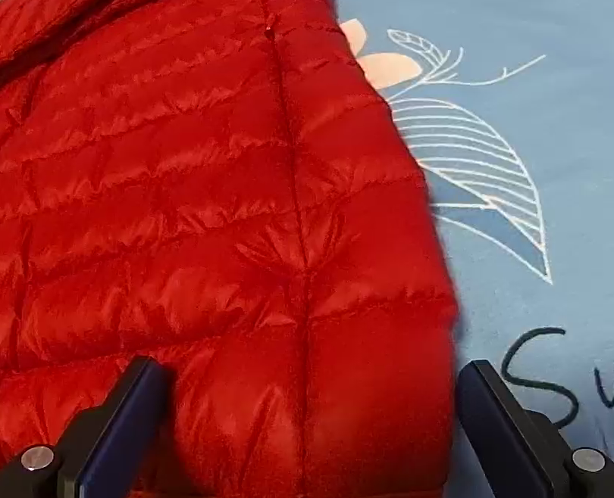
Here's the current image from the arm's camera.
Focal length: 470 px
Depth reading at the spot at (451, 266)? 5.0 in
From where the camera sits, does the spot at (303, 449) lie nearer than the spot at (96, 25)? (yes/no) yes
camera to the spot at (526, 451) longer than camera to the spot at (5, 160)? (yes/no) no
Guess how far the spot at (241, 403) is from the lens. 4.1 in
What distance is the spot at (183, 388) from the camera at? 4.4 in
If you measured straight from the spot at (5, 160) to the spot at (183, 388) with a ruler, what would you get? 6.9 in
